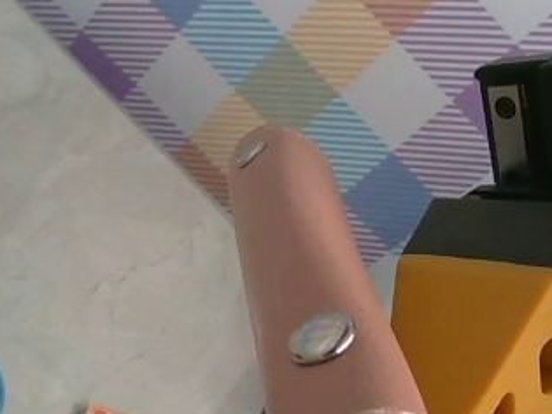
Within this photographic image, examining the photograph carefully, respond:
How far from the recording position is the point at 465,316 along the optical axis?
11.6cm

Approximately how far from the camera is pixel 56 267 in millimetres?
574

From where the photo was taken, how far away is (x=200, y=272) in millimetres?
685

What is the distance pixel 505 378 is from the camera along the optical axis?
10.9 centimetres

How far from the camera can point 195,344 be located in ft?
2.04

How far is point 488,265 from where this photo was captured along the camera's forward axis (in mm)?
119

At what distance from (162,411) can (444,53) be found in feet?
1.47

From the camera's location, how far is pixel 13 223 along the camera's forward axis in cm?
57.2

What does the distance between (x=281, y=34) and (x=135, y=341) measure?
372 mm

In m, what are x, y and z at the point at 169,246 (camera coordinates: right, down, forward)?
(-0.102, 0.039, 0.680)

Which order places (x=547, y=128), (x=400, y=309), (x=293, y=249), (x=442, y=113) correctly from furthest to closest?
(x=442, y=113) → (x=547, y=128) → (x=400, y=309) → (x=293, y=249)

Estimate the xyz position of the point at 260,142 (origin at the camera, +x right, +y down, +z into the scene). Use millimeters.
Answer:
(-3, -11, 122)

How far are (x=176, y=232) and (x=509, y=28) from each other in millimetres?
393

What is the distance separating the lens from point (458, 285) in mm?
120

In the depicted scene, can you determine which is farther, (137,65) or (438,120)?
(137,65)

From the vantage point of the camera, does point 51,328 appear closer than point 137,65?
Yes

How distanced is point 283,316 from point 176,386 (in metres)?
0.52

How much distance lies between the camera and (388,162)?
776 millimetres

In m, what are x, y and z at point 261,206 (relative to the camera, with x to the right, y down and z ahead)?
(-0.002, 0.000, 0.104)

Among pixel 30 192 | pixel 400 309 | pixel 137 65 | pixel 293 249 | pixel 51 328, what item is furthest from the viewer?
pixel 137 65

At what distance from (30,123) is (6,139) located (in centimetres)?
3.9

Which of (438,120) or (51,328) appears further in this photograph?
(438,120)

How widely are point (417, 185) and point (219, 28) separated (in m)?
0.28
